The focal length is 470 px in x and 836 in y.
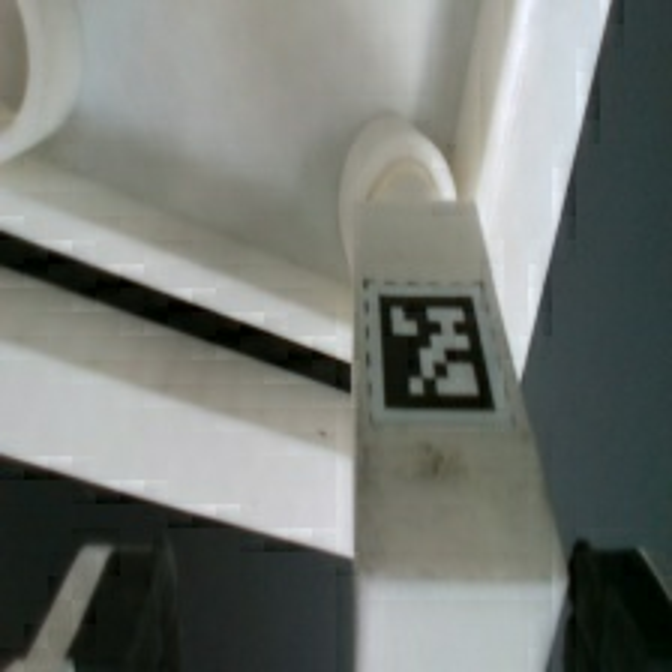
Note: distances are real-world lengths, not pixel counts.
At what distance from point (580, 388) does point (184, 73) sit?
0.159 metres

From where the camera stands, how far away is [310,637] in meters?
0.196

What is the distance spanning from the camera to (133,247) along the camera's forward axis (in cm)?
13.2

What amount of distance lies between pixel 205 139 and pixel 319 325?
51 millimetres

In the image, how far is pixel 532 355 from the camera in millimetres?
183

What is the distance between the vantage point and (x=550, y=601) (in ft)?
0.235

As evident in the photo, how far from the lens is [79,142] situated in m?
0.147

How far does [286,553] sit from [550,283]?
0.382 feet

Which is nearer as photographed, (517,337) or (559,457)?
(517,337)

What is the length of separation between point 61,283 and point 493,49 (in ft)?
0.463

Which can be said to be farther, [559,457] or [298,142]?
[559,457]

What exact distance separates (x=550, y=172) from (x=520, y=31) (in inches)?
0.98

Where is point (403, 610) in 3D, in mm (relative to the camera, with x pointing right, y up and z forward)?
(9, -23, 71)

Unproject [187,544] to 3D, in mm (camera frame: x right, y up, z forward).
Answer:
(-58, -46, 181)

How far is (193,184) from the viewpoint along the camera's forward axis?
6.03 inches

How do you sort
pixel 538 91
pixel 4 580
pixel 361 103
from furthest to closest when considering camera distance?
pixel 4 580
pixel 361 103
pixel 538 91

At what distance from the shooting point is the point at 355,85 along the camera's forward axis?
152mm

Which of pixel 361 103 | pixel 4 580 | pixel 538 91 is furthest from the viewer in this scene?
pixel 4 580

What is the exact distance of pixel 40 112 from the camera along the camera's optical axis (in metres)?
0.130

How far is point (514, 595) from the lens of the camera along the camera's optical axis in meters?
0.070

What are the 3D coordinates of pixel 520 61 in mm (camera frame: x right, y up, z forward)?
(49, 41, 130)

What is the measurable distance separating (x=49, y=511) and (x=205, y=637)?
0.207ft
